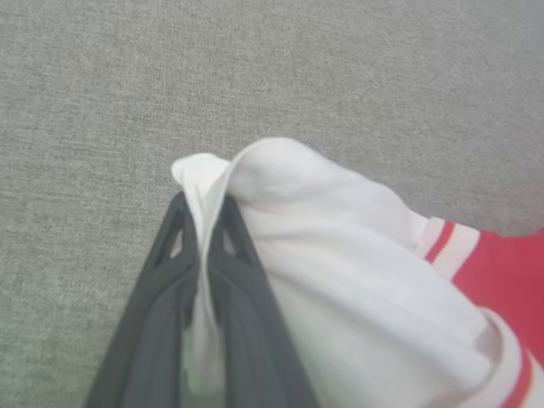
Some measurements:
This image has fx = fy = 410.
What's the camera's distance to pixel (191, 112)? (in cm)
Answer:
17.3 cm from the camera.
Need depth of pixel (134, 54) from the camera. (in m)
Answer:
Around 0.180 m.
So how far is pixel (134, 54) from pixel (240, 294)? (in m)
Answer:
Roughly 0.147 m.
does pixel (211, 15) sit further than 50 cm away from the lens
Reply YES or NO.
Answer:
NO
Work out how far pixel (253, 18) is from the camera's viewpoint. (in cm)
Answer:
Around 21.8 cm.
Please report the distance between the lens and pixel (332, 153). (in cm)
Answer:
Maybe 18.5 cm.
